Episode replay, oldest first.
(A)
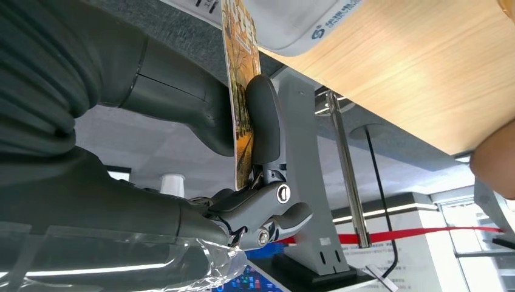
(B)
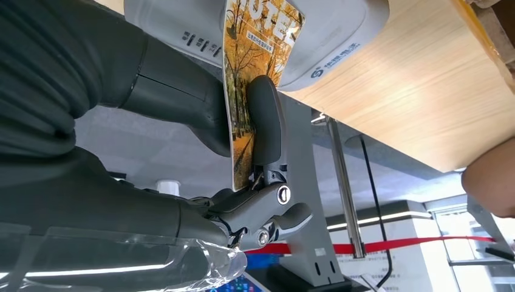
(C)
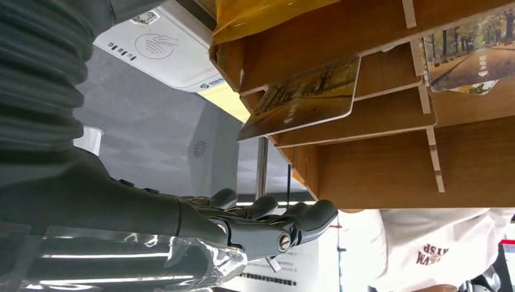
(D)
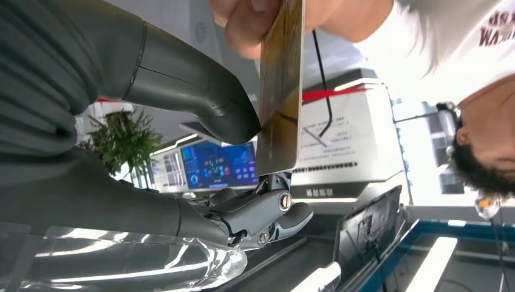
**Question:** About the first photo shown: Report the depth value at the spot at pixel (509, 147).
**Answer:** Around 425 millimetres.

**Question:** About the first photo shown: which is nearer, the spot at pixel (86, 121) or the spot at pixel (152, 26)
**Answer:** Closer: the spot at pixel (152, 26)

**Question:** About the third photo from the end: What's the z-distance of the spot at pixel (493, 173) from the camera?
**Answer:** Approximately 461 millimetres.

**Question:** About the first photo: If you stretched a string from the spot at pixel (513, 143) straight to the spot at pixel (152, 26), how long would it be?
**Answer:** Just about 1269 millimetres.

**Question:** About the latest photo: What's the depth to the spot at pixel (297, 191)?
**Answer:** 7244 millimetres or so.

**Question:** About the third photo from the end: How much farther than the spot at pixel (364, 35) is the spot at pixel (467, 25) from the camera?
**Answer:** 36 millimetres behind.

